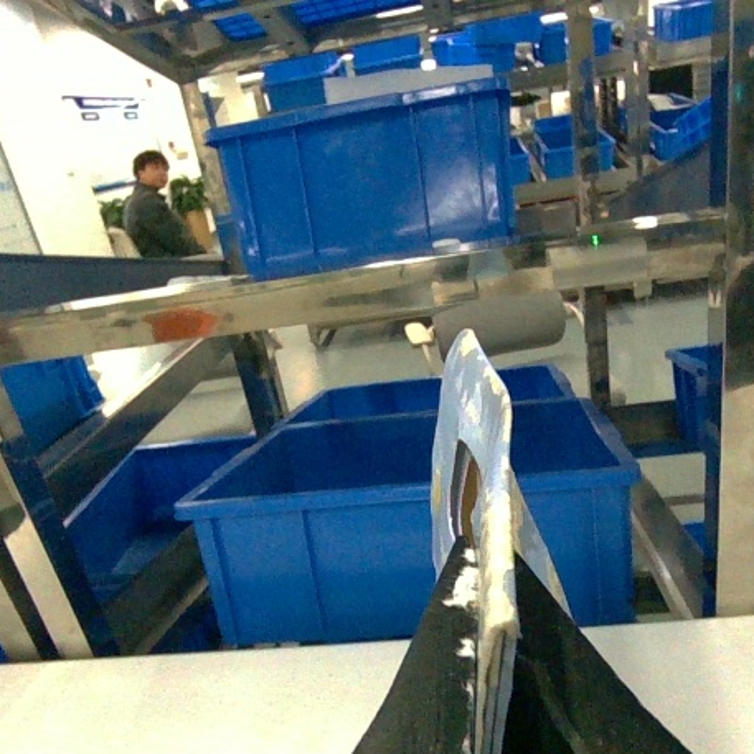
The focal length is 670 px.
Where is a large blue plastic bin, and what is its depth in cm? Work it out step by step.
Location: (342, 185)
Opposite edges: (233, 206), (508, 155)
Apparent size = sqrt((508 - 233)**2 + (206 - 155)**2) = 280 px
Physical size ~ 32.5 cm
Distance from the camera = focal length * physical size / apparent size = 670 * 32.5 / 280 = 77.8 cm
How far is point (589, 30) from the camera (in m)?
1.03
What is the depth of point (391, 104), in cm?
72.2
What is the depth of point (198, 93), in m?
1.12
